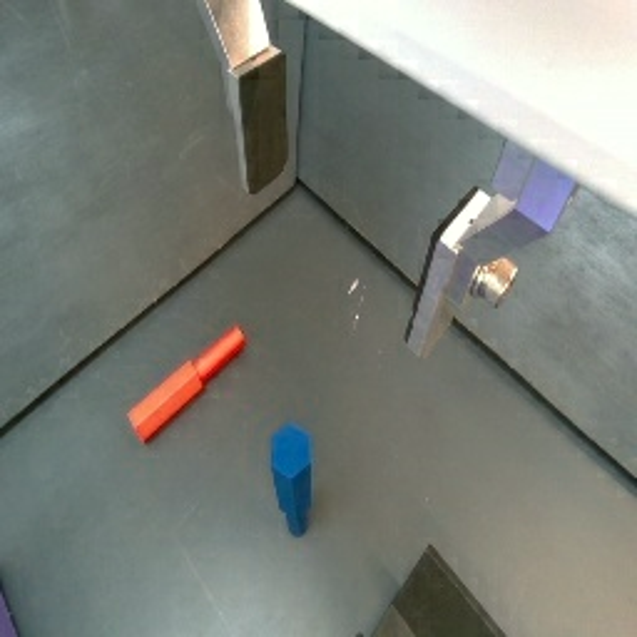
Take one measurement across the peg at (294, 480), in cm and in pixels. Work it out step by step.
Physical span ≈ 1.8 cm
Opposite edges: (274, 480), (309, 480)
Span in pixels = 309 - 274 = 35 px
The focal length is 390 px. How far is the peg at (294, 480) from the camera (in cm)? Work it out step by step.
Depth = focal length * physical span / span in pixels = 390 * 1.8 / 35 = 20.1 cm
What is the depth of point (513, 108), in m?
0.07
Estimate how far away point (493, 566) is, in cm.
26.4
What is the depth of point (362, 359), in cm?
34.0
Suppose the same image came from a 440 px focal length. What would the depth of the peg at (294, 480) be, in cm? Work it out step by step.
Depth = focal length * physical span / span in pixels = 440 * 1.8 / 35 = 22.6 cm
